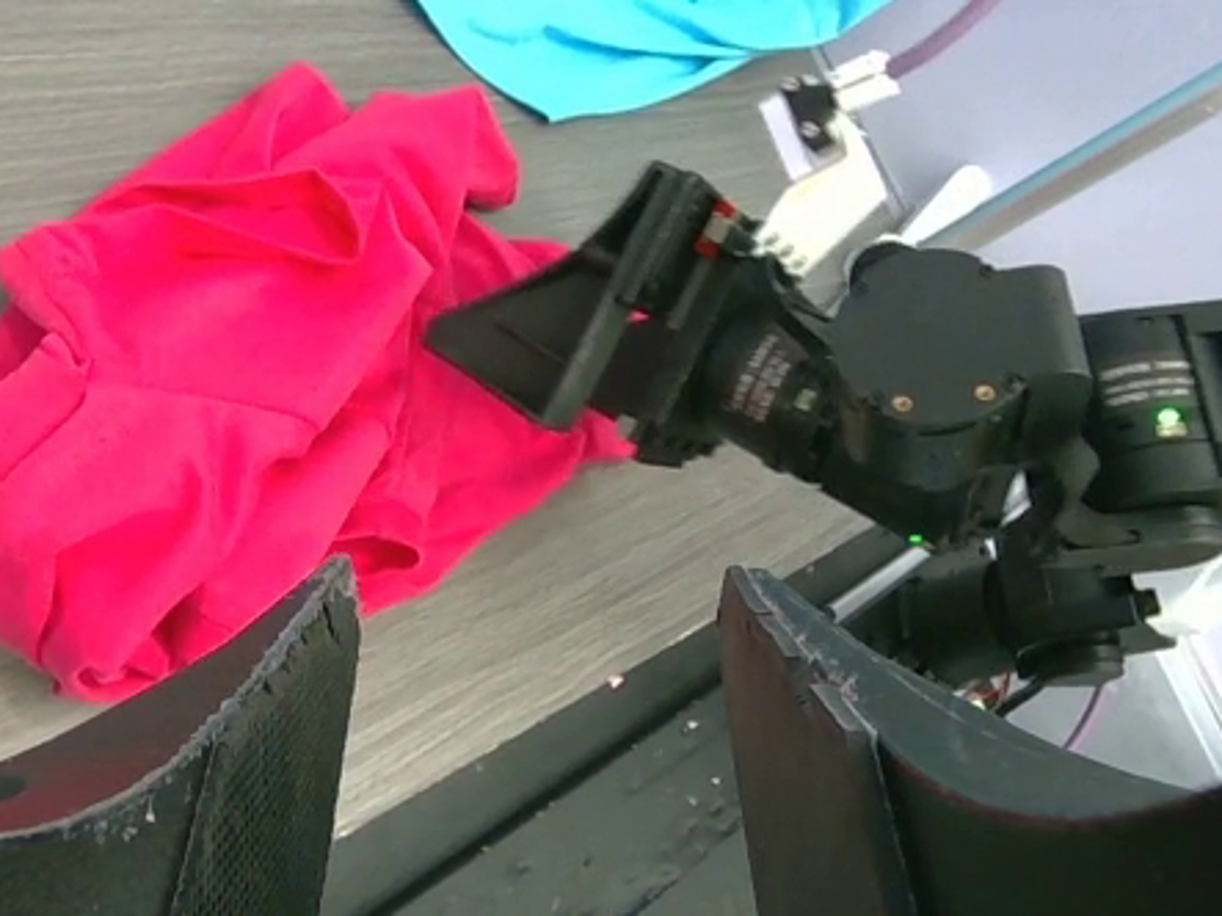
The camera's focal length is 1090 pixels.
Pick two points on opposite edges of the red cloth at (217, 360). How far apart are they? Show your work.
True span ≈ 18.9 cm
Edges: (111, 191), (373, 609)
Span in pixels = √((373 - 111)² + (609 - 191)²) = 493 px
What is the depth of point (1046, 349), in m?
0.29
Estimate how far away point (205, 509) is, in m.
0.33
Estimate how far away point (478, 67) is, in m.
0.58
